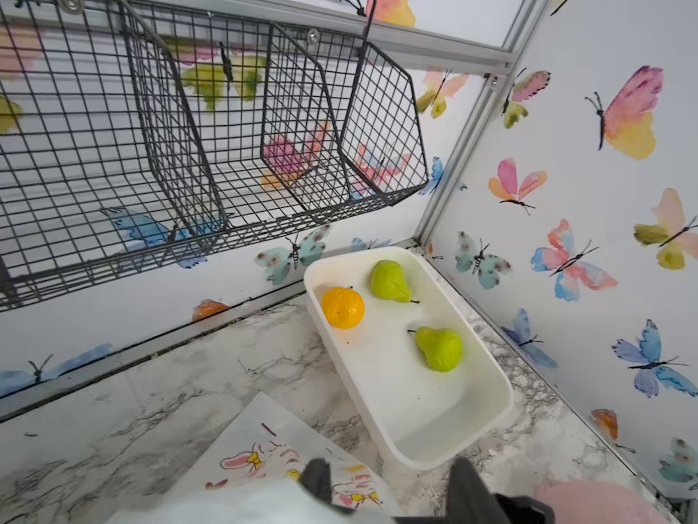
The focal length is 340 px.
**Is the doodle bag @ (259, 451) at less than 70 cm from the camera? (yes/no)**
yes

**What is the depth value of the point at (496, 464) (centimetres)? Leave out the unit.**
50.2

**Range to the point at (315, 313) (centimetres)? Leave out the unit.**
53.2

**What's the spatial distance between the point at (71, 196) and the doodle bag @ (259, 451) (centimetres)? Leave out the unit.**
33.1

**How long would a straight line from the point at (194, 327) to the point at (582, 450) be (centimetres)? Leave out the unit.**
69.1

